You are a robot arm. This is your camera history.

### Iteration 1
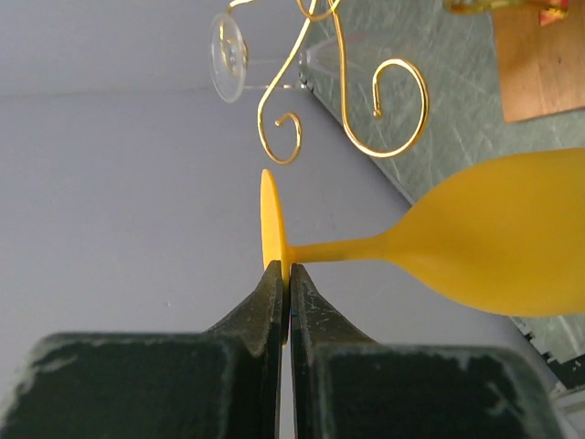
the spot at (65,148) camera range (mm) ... 504
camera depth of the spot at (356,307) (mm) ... 465

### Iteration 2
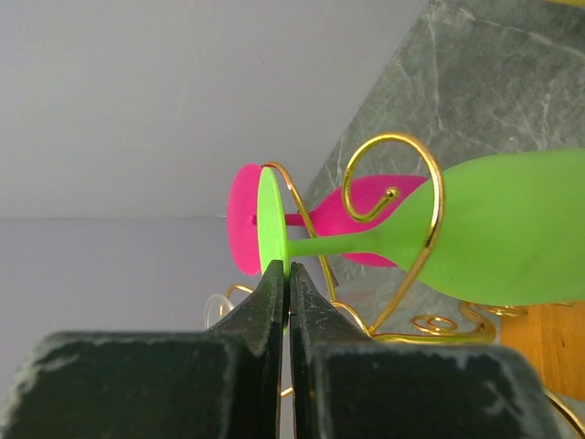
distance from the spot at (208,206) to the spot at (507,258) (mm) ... 583
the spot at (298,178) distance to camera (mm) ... 724
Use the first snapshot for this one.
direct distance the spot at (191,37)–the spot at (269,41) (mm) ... 159

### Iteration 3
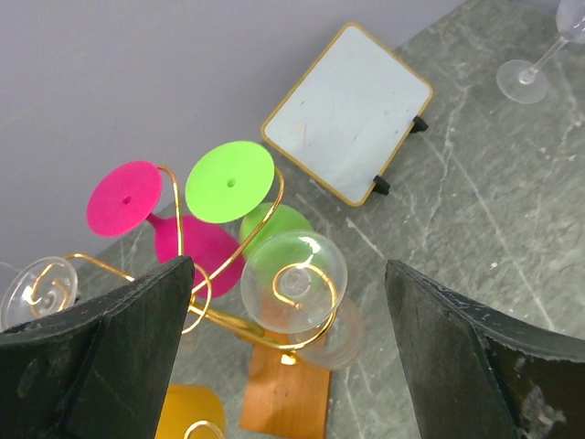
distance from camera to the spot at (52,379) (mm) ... 67
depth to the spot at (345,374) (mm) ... 509

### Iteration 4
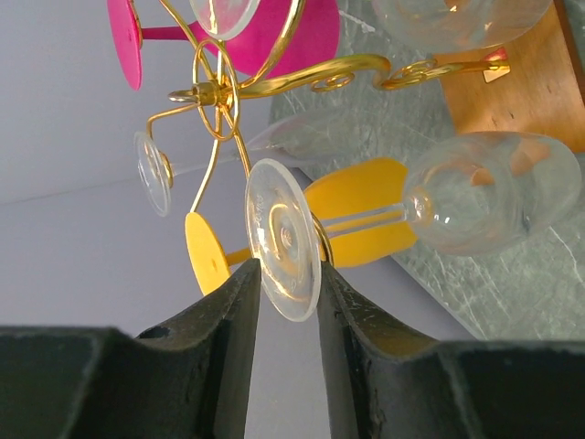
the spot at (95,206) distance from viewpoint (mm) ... 595
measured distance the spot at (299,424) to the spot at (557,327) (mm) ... 303
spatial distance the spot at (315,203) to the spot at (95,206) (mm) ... 482
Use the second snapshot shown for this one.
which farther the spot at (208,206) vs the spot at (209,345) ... spot at (208,206)
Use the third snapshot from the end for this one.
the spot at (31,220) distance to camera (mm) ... 537
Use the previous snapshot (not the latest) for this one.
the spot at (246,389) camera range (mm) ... 516
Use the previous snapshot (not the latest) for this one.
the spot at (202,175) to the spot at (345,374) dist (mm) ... 369
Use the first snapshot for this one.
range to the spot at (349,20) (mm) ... 626
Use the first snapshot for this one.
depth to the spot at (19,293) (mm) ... 359
